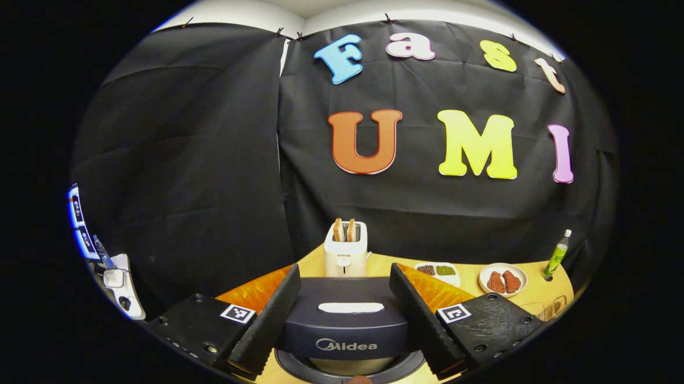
[request] The point at (311, 145) — depth? Roughly is fine.
[reply] 0.78 m
[request] How much distance separates the camera from the divided dish located at (442, 271)? Roughly is fine.
[reply] 0.49 m
[request] For this image, determine the depth of the toaster located at (345, 249). Roughly is fine.
[reply] 0.46 m
[request] So is the point at (429, 196) further from the camera than 0.4 m, would you say? (yes/no)
[reply] yes
[request] The point at (501, 197) and the point at (282, 140): which is further from the camera?
[reply] the point at (282, 140)
[request] Need to know if the point at (348, 263) is further from the camera than the point at (461, 120). (yes/no)
[reply] no
